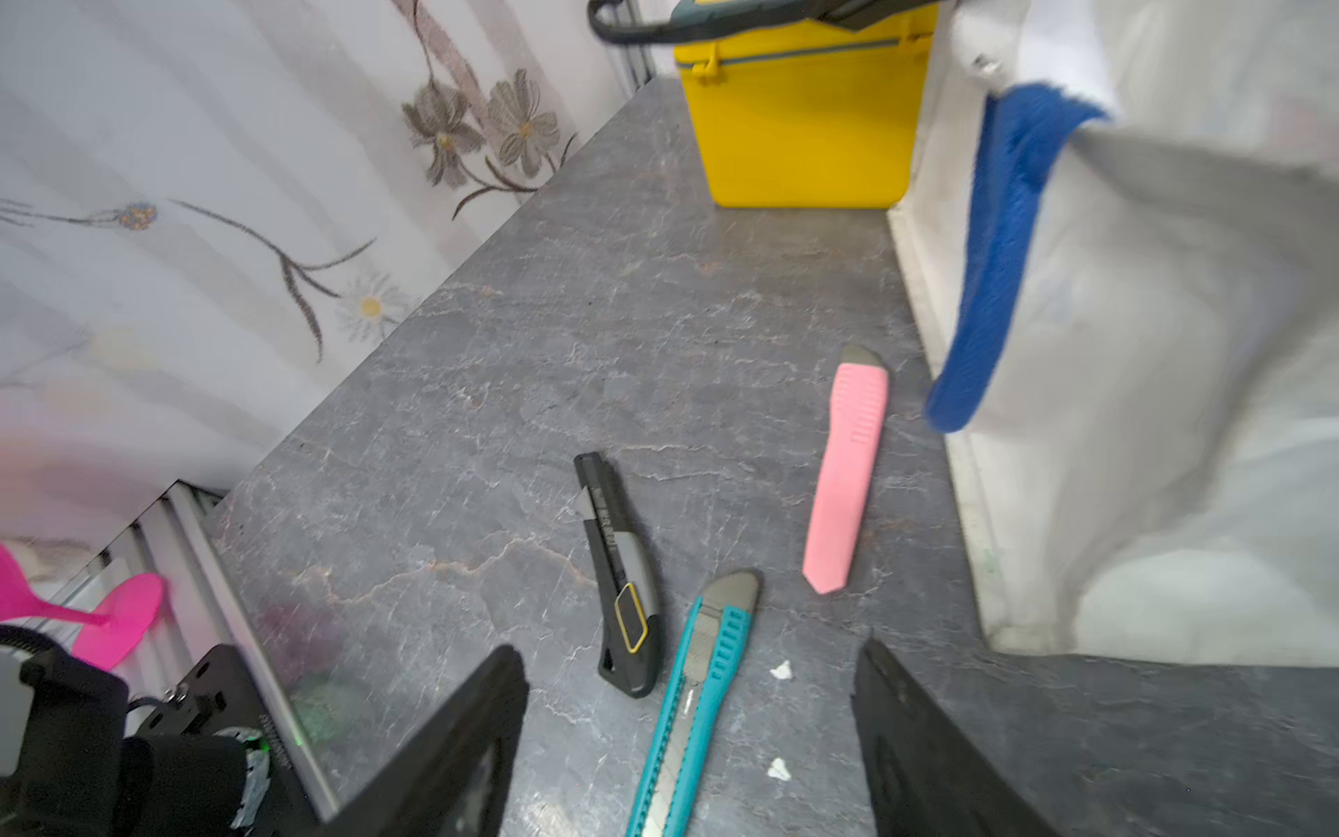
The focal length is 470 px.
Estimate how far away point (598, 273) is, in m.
0.48
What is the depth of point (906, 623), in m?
0.25
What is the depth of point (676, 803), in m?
0.23
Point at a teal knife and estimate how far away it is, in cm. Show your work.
Position in the image: (713, 640)
Opposite edges: (665, 697), (718, 712)
Apparent size = √((718 − 665)² + (712 − 697)²) = 55 px
Real size ≈ 2.8 cm
Distance = focal length × real size / apparent size = 470 × 2.8 / 55 = 23.9 cm
